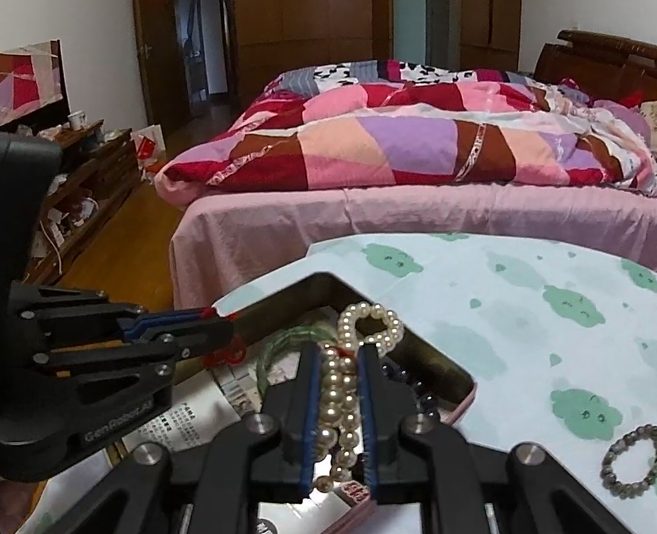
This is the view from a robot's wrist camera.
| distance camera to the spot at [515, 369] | 25 cm |
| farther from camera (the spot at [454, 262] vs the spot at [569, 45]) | the spot at [569, 45] |
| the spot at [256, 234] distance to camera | 84 cm |
